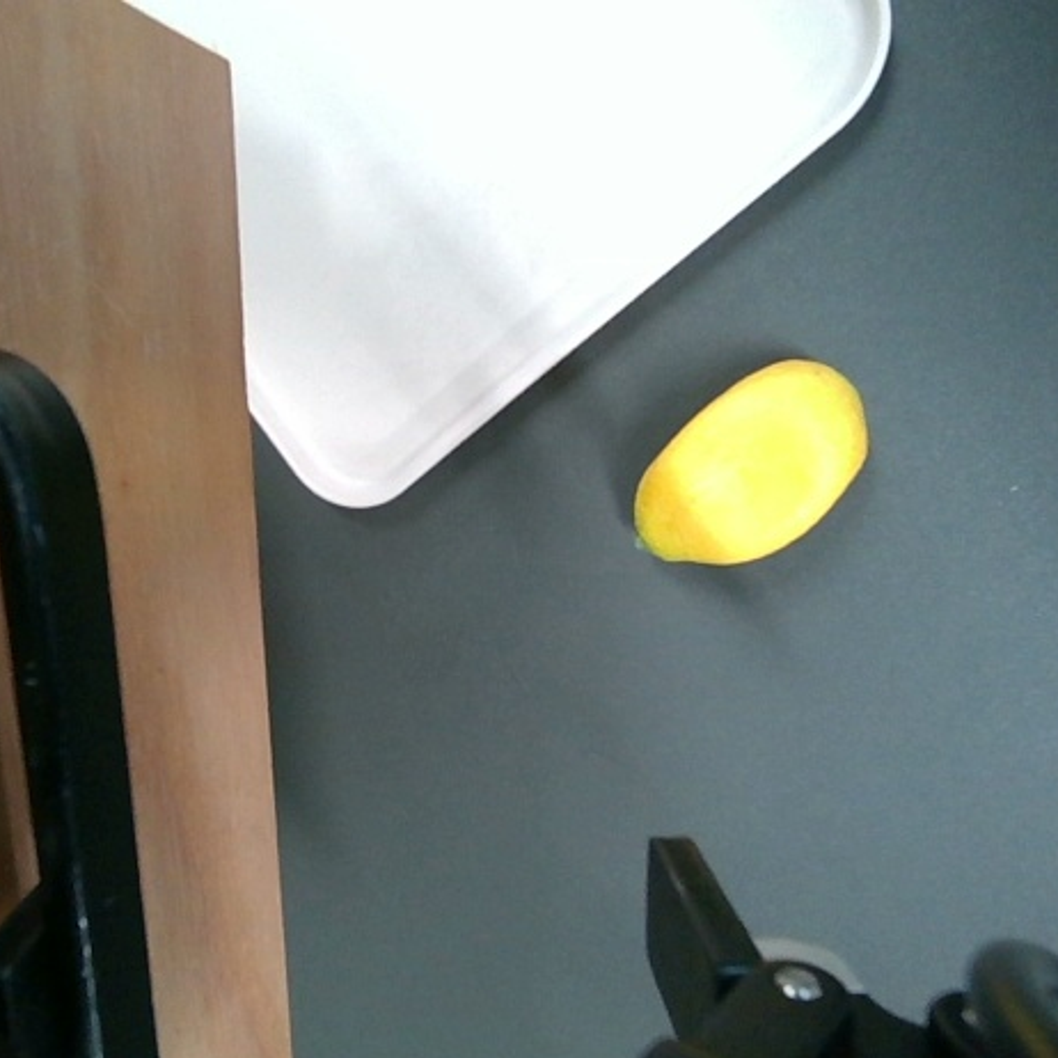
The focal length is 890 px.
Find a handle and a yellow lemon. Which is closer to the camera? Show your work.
Handle: pixel (58, 688), depth ≈ 10.6 cm
Yellow lemon: pixel (754, 463), depth ≈ 28.9 cm
Comparison: 10.6 < 28.9
Closer to the camera: handle
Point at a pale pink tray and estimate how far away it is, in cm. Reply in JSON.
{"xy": [539, 209], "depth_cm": 32.9}
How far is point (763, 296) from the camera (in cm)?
31.2
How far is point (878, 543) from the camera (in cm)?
31.7
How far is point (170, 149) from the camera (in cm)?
17.6
